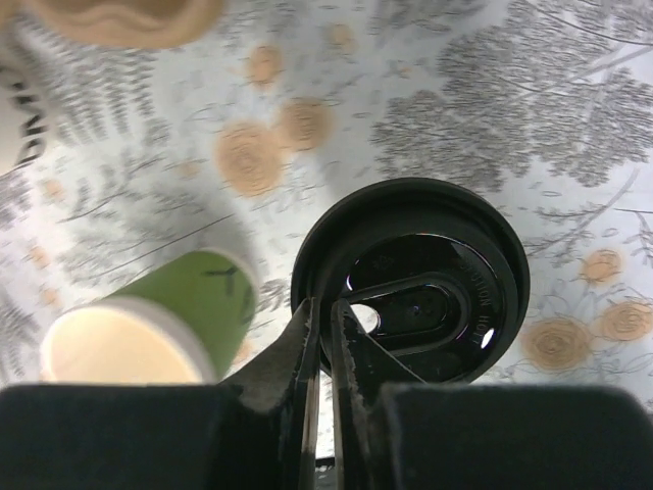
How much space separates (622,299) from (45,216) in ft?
1.276

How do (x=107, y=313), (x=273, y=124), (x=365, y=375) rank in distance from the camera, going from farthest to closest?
(x=273, y=124)
(x=107, y=313)
(x=365, y=375)

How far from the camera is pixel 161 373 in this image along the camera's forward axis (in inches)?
7.90

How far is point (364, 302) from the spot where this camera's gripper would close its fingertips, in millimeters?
14

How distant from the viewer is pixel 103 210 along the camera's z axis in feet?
1.018

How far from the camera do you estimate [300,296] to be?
0.164 m

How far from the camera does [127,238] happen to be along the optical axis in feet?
1.032

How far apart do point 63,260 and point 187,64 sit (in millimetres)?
184

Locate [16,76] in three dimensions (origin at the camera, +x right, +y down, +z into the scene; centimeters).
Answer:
(-18.8, -10.3, 26.7)

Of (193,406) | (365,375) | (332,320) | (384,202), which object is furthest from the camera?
(384,202)

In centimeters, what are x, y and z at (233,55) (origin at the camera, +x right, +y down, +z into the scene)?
(-5.3, -10.7, 25.1)

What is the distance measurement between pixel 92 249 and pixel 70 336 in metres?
0.136

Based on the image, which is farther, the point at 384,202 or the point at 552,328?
the point at 552,328

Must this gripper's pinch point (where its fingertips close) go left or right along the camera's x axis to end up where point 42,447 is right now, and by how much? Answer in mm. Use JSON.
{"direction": "left", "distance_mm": 20}

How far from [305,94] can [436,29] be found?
0.076 meters

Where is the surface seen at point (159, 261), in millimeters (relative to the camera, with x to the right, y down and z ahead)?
(-119, 12, 316)

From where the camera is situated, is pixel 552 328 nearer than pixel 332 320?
No

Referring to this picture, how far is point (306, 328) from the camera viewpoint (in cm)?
11.5

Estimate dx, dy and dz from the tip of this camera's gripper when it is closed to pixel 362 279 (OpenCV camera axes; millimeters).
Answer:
(12, -8, 2)

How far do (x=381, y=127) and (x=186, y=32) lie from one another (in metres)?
0.109

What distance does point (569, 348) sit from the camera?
26.9cm

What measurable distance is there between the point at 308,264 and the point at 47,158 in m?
0.247

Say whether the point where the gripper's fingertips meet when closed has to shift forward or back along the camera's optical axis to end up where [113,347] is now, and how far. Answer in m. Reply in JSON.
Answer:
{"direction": "forward", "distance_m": 0.054}

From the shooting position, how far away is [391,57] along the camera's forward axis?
0.233 meters

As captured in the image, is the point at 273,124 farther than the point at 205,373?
Yes

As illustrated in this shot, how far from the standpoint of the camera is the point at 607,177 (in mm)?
230

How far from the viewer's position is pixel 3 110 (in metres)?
0.250
